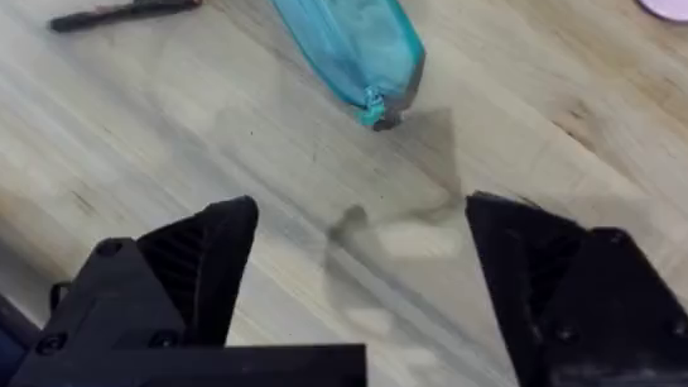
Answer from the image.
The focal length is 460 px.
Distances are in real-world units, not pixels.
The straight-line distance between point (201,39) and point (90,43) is 10.0 centimetres.
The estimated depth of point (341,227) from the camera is 37.7 centimetres.
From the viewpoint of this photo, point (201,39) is 38.6 centimetres away.
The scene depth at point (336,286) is 38.0 centimetres.
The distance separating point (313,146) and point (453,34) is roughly 14.2 centimetres.
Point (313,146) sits 37.7 centimetres from the camera.
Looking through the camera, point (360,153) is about 37.2 centimetres away.
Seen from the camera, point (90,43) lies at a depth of 40.0 centimetres.
